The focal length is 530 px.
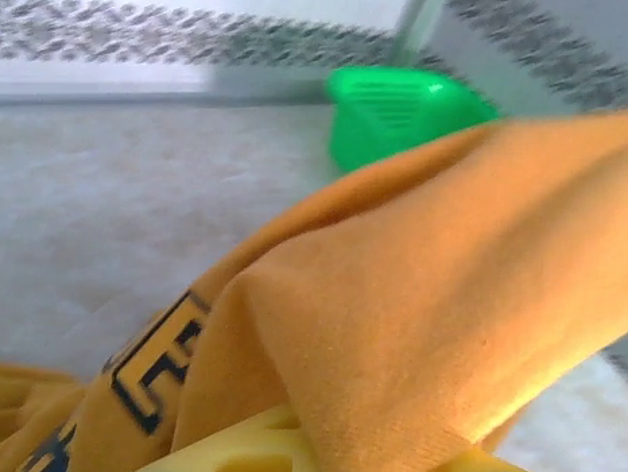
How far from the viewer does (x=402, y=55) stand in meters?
0.831

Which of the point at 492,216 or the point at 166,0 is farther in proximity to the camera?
the point at 166,0

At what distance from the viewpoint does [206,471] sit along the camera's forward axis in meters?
0.067

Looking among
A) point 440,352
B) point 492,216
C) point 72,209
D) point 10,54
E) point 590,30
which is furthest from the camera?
point 590,30

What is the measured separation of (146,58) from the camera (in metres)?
0.635

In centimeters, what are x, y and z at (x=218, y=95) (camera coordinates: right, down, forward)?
(-12.8, -19.0, 71.7)

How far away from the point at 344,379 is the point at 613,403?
597 mm

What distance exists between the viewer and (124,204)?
51.4 cm

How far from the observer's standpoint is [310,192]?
62.9cm

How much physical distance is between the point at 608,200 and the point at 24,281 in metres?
0.432

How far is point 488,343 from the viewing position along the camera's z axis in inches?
2.91

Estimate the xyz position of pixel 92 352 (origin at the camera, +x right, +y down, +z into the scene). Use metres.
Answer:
(-0.165, 0.087, 0.399)

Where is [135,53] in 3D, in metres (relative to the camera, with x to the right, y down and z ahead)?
(-0.209, -0.214, 0.623)

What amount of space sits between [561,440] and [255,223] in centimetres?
36.6

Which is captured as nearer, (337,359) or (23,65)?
(337,359)

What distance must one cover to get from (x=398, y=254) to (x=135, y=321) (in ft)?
1.255

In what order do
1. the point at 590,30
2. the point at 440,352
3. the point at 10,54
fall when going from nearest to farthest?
the point at 440,352 → the point at 10,54 → the point at 590,30

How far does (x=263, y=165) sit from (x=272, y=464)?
1.893 ft

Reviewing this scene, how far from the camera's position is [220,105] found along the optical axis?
2.289ft

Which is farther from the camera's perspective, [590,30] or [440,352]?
[590,30]

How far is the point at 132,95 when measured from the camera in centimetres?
64.5

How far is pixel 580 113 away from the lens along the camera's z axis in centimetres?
65.1

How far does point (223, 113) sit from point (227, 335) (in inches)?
24.40
